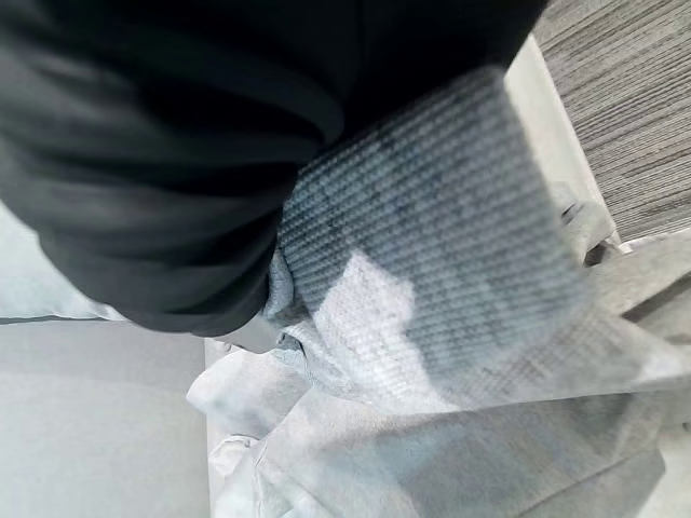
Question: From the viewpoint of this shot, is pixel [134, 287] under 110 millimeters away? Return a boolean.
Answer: true

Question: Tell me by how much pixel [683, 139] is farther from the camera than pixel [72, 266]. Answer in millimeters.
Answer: 452

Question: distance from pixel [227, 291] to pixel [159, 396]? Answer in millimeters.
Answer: 521

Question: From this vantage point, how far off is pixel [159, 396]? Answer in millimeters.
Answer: 510

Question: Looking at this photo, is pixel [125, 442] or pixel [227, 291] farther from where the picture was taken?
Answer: pixel [125, 442]

